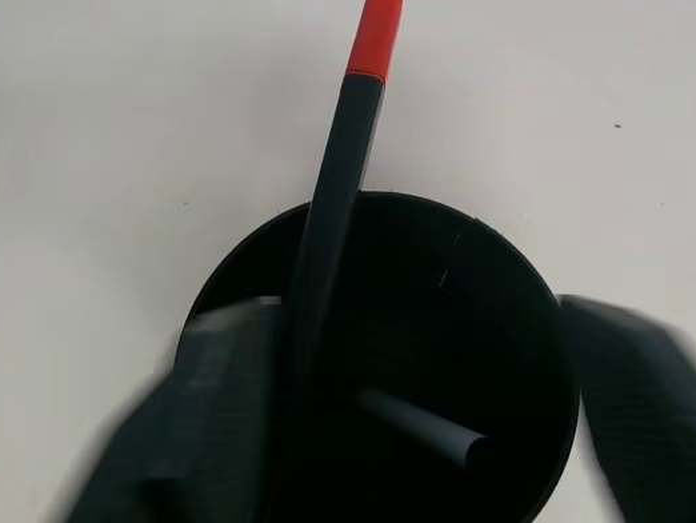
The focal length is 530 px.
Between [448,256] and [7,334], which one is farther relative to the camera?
[7,334]

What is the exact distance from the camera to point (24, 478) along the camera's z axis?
0.673ft

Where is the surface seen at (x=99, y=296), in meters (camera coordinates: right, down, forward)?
(-0.110, 0.016, 0.235)

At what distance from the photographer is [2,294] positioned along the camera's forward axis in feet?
0.78

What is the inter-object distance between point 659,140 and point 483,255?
18.9 cm

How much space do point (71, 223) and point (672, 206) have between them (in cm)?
28.8

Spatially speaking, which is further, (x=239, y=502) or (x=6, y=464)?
(x=6, y=464)

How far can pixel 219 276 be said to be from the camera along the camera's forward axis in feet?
0.40

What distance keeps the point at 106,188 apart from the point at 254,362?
20.9cm

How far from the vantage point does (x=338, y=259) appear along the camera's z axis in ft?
0.38

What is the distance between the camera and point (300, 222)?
0.434 ft

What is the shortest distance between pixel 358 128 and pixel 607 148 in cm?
19.3

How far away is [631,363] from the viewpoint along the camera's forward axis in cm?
7.2

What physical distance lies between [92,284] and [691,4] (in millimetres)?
363

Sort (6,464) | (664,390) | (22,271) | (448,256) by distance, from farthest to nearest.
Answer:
(22,271) > (6,464) > (448,256) > (664,390)

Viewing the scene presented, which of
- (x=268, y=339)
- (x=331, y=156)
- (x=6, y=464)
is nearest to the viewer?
(x=268, y=339)

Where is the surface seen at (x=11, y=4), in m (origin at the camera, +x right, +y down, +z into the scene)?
(-0.199, -0.152, 0.317)

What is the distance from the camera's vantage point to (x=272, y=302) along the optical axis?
4.15 inches

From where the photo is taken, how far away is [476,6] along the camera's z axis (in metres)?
0.30

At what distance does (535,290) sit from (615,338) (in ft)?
0.14

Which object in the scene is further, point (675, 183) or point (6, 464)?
point (675, 183)

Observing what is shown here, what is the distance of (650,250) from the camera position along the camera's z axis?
240mm

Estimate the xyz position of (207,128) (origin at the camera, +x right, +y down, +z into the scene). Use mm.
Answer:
(-72, -68, 273)
